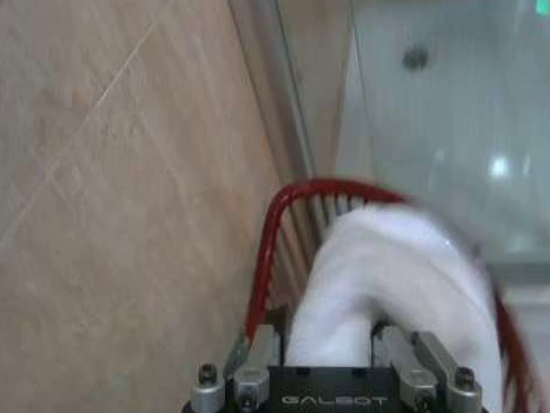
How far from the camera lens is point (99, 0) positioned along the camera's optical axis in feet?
0.807

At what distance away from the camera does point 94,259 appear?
0.790 ft

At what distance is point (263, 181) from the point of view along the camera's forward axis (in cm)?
46.8

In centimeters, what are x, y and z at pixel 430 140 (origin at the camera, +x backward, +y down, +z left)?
(-46.3, -6.2, -19.3)

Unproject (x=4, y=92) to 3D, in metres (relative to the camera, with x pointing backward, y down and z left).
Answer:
(-0.192, -0.041, 0.128)

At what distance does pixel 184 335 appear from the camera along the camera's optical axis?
323mm

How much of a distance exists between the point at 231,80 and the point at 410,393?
0.329 metres

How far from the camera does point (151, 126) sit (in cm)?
29.1

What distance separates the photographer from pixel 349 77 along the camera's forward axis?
0.439 m

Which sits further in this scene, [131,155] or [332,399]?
[131,155]

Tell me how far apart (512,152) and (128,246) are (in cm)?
43.4

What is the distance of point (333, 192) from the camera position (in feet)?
1.313

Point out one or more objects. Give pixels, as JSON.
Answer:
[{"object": "white towel", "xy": [393, 275]}]

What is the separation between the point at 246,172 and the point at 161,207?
0.471 feet

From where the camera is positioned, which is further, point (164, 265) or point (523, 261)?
point (523, 261)

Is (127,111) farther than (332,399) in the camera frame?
Yes

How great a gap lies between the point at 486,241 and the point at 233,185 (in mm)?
377

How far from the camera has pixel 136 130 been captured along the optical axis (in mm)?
275
